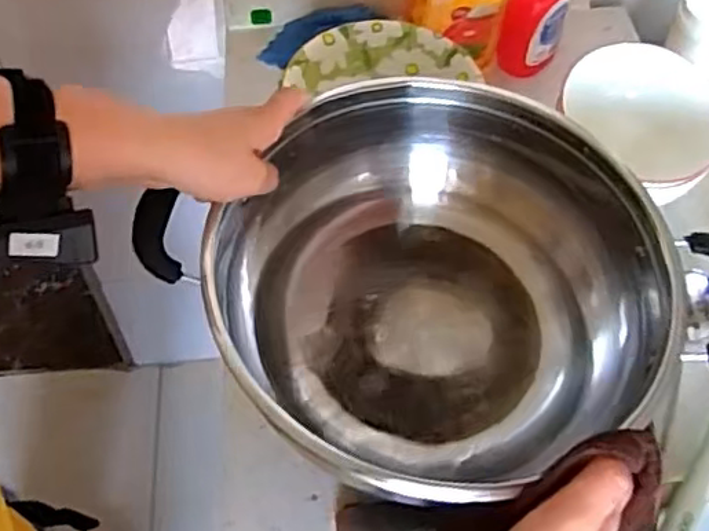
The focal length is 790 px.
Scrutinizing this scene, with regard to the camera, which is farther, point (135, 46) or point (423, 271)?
point (135, 46)

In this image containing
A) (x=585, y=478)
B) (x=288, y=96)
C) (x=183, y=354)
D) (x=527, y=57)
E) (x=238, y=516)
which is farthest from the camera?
(x=183, y=354)

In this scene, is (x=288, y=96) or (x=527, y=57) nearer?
(x=288, y=96)

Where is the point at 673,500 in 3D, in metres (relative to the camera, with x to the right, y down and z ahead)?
(0.209, 0.152, 0.553)

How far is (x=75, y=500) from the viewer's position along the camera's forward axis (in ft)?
4.913

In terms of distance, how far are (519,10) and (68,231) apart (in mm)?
463

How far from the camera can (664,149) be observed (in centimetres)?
66.9

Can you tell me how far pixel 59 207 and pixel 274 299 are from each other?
171mm

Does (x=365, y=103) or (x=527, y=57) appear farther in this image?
(x=527, y=57)

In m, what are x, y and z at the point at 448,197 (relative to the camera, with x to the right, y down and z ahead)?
(0.066, -0.049, 0.559)

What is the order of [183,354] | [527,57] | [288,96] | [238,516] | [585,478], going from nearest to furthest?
[585,478] < [288,96] < [238,516] < [527,57] < [183,354]

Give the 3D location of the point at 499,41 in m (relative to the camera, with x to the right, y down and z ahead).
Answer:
(0.133, -0.207, 0.715)

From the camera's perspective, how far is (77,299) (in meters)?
1.543

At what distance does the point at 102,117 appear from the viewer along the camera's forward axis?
1.344 feet

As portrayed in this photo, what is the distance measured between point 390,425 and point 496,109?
0.219 m

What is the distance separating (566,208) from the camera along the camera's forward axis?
531 mm

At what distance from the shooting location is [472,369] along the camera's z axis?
0.523 metres

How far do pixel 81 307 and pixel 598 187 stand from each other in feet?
4.071

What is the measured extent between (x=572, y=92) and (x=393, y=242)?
228mm

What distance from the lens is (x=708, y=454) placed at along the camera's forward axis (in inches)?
22.13

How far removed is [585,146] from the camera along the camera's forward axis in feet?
1.693

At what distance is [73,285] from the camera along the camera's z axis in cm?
154.1

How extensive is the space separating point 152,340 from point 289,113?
102.3cm
